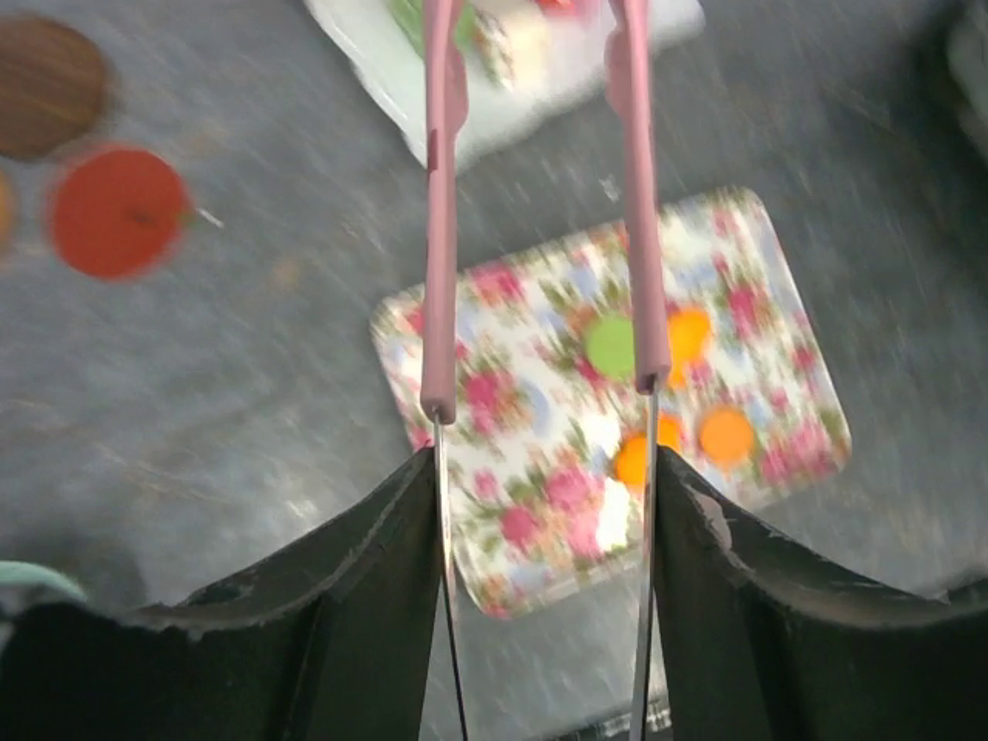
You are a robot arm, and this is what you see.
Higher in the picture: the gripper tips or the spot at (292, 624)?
The gripper tips.

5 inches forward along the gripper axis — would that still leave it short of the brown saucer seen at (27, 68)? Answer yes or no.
Yes.

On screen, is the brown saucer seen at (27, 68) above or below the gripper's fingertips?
Above.

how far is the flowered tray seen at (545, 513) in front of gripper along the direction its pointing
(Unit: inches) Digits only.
5.1

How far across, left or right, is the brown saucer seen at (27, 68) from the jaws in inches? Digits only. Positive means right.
-12.3

